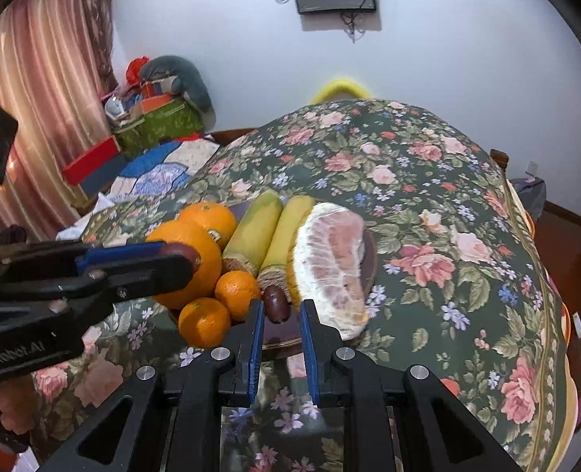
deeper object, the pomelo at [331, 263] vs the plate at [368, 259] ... The plate
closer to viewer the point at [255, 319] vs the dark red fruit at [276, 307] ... The point at [255, 319]
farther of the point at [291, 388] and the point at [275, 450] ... The point at [291, 388]
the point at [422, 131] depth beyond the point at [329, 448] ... 30.4cm
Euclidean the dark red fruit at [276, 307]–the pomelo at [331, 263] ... 4.6cm
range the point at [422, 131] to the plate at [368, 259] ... 37.4cm
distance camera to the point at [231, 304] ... 15.1cm
